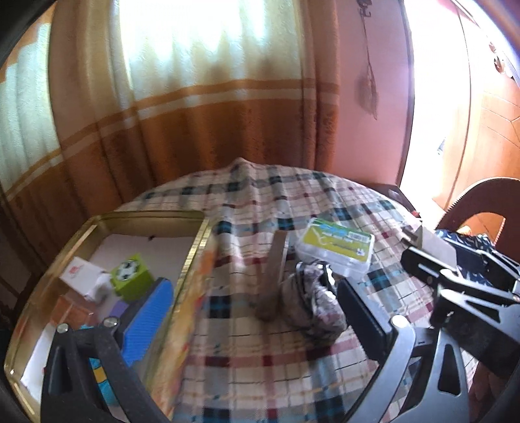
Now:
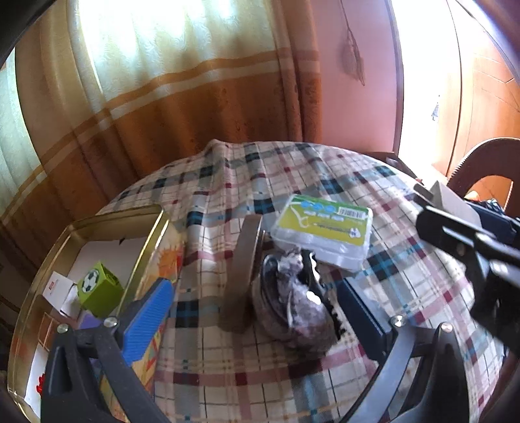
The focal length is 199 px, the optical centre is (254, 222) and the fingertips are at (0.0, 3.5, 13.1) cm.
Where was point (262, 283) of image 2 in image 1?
[294, 282]
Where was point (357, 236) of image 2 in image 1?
[362, 255]
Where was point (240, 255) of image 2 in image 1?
[272, 261]
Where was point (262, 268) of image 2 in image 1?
[295, 271]
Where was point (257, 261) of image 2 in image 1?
[285, 267]
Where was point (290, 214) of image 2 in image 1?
[311, 233]
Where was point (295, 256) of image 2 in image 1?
[317, 265]
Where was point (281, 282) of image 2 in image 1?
[307, 282]
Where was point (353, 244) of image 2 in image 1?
[358, 260]
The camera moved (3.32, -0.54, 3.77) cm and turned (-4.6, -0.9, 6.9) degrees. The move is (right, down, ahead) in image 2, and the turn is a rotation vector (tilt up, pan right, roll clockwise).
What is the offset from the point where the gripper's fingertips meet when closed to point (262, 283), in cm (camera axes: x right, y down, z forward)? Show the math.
Same point in image 1: (294, 282)
Lens distortion: too large to triangulate
Estimated depth ~ 11.5 cm
Right of the camera = (x - centre x) * depth / focal length = (262 - 254) * 11.5 / 199 = 0.5 cm
Down from the camera = (y - centre y) * depth / focal length = (283 - 222) * 11.5 / 199 = 3.5 cm
From the fingertips = (right, down, depth) - fingertips = (0.5, 3.5, 11.5) - (0.0, 3.5, 13.1) = (0.5, 0.0, -1.6) cm
Between the fingers? yes
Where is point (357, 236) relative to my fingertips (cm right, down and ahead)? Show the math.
Same point in image 1: (362, 255)
Lens distortion: too large to triangulate
Estimated depth ~ 13.2 cm
Right of the camera ~ 7.6 cm
Down from the camera ~ 1.0 cm
From the fingertips = (right, down, depth) - fingertips = (7.6, 1.0, 13.2) - (0.0, 3.5, 13.1) = (7.6, -2.5, 0.1) cm
Between the fingers? no
